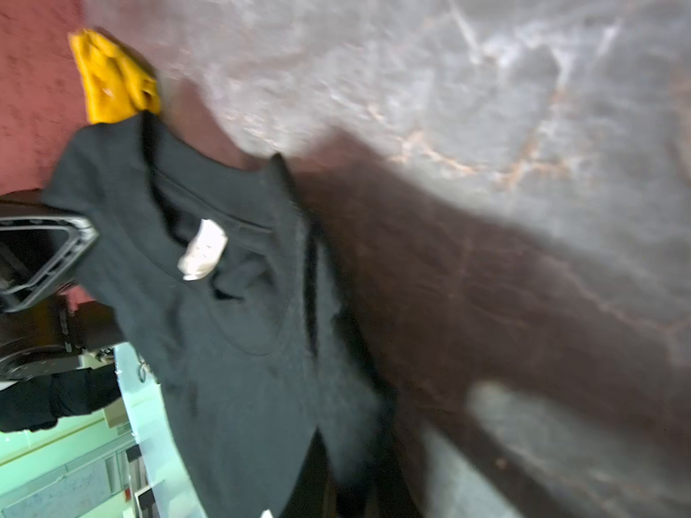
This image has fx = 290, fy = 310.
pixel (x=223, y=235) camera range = 144 mm.
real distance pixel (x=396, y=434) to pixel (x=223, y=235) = 112 mm.
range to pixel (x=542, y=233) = 67 mm.
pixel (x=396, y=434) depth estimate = 108 mm.
